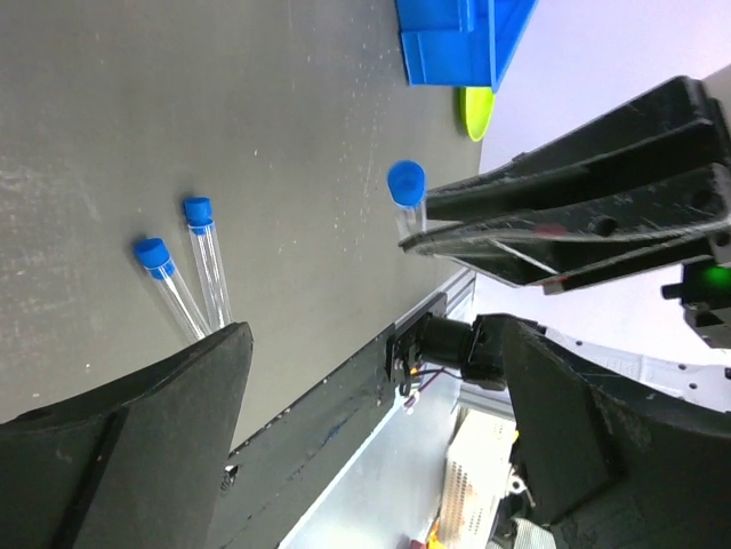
Someone behind the camera is looking at the small vial @ [407, 177]. Which way should they turn their head to see the blue-capped test tube @ [199, 211], right or left?
(1) left
(2) right
-> 1
Pulling the blue-capped test tube @ [199, 211] toward the side edge of the photo it's farthest from: left or right?
(1) left
(2) right
-> 2
